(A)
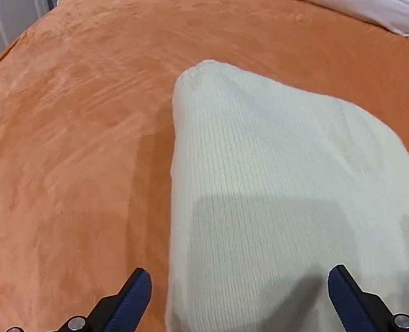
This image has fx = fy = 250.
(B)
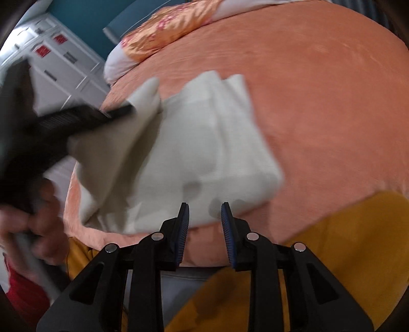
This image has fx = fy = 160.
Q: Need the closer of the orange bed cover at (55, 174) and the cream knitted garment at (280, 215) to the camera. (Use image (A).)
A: It's the cream knitted garment.
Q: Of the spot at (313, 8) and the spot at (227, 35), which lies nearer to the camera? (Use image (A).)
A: Going with the spot at (227, 35).
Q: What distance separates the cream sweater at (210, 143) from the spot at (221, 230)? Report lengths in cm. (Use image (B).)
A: My estimate is 10.6 centimetres.
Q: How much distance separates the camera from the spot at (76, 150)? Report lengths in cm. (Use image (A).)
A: Estimated at 26.7 centimetres.
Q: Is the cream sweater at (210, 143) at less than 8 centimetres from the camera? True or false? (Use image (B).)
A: false
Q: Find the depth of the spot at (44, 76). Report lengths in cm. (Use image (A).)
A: Looks like 38.5 centimetres.
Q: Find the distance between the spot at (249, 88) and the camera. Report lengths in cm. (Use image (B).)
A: Roughly 22.6 centimetres.
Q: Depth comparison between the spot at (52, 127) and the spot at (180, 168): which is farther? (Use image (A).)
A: That would be the spot at (52, 127).
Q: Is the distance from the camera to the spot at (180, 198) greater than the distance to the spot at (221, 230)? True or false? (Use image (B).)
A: true
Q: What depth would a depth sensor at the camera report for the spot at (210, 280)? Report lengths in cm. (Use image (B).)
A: Somewhere near 13.3 centimetres.
